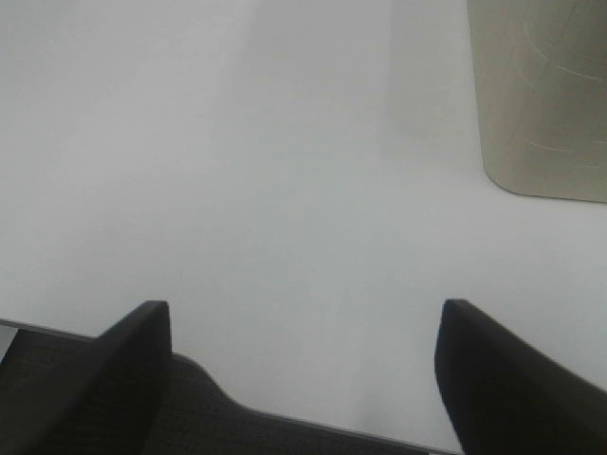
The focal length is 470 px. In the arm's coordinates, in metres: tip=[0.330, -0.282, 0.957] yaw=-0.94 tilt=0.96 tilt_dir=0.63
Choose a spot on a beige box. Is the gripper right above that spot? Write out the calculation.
Beige box: at (541, 95)
Spot straight below the gripper: (293, 453)
Error right in the picture ≈ 0.157 m
Error up in the picture ≈ 0.191 m
Picture right, in the arm's axes = (cos(yaw), sin(yaw)) = (cos(-0.94), sin(-0.94)) = (0.590, -0.808)
Picture up, in the arm's axes = (-sin(yaw), cos(yaw)) = (0.808, 0.590)
Move = error right × picture right + error up × picture up = 0.157 × (0.590, -0.808) + 0.191 × (0.808, 0.590) = (0.247, -0.014) m
Target = tip + move = (0.330, -0.282) + (0.247, -0.014) = (0.577, -0.296) m
Length of the move = √(0.247² + (-0.014)²) = 0.247 m
Lined up (within 0.02 m)? 0.247 ≥ 0.02, so no
